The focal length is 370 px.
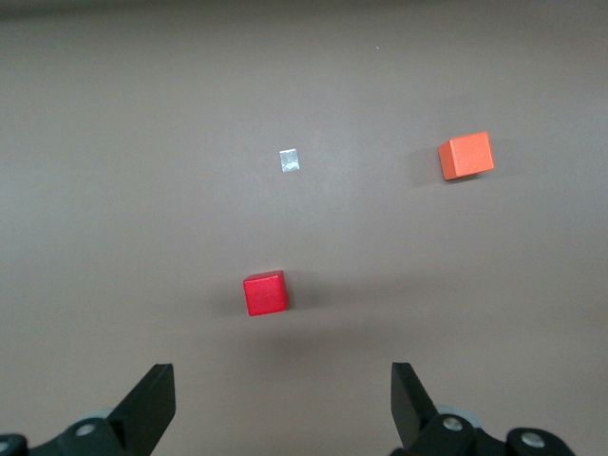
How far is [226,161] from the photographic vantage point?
0.53 metres

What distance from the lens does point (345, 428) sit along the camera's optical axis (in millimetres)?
536

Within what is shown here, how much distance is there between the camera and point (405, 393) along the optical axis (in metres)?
0.13

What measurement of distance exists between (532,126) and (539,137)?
0.058ft

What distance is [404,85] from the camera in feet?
1.70

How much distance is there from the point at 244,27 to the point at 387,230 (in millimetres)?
354

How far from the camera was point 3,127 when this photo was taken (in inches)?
20.90

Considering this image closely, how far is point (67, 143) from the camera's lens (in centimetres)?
53.0

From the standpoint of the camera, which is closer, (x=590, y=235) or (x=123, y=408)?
(x=123, y=408)

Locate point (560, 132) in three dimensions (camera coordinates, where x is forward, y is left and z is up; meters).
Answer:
(0.518, -0.360, 0.141)

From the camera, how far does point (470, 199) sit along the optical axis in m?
0.52

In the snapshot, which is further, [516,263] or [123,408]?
[516,263]

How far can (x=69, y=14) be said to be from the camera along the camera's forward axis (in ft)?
1.72

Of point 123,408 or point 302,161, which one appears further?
point 302,161

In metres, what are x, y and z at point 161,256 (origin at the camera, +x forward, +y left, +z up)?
(0.533, 0.210, -0.035)

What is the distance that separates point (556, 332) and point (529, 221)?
164 mm

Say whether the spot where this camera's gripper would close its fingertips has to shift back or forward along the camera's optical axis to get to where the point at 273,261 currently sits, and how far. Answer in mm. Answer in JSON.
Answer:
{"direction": "forward", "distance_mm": 366}

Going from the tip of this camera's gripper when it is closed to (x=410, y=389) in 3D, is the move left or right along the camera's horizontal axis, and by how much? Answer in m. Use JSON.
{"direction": "right", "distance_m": 0.046}

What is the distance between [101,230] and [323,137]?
0.35 metres

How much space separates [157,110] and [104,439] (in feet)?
1.68

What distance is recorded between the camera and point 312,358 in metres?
0.53

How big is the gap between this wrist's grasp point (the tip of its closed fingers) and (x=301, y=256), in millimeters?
366

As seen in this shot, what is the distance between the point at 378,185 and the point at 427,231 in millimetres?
95

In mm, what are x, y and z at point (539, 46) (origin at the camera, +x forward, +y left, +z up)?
(514, -327, 262)

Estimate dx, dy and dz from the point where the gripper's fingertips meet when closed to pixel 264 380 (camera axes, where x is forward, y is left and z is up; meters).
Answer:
(0.372, 0.052, -0.155)
